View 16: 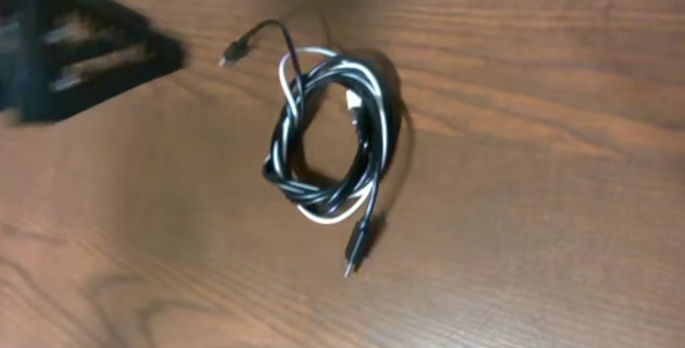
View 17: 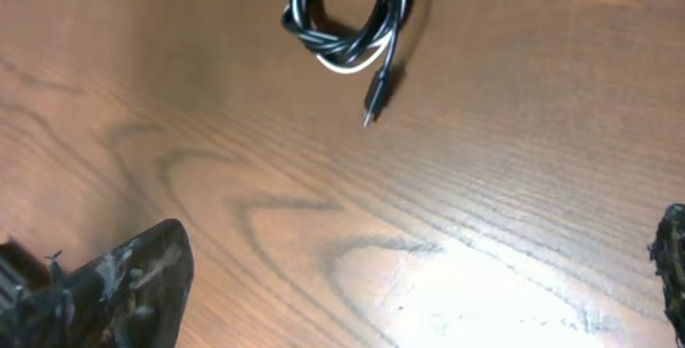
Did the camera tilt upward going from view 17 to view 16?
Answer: Yes
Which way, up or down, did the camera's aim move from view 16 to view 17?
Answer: Down
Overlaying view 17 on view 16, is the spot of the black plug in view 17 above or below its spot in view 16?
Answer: Above
